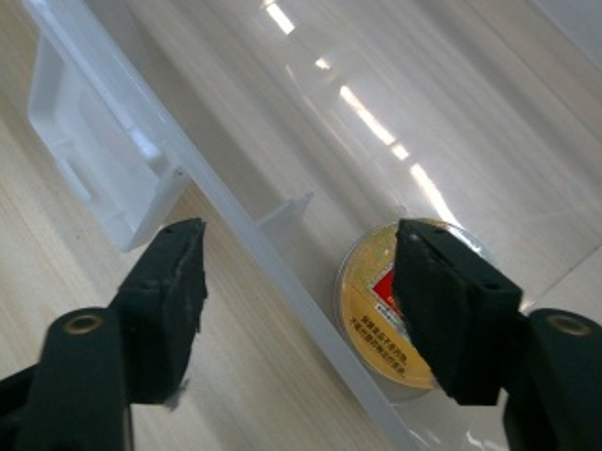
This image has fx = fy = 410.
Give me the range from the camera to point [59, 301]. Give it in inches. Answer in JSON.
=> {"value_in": 7.2}
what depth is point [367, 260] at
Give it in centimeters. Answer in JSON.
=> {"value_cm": 17.2}
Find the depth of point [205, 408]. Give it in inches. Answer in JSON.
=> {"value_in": 7.1}
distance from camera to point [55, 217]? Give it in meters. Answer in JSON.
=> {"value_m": 0.189}
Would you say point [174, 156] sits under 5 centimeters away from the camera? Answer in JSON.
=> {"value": false}
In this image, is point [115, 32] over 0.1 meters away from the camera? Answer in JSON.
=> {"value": true}
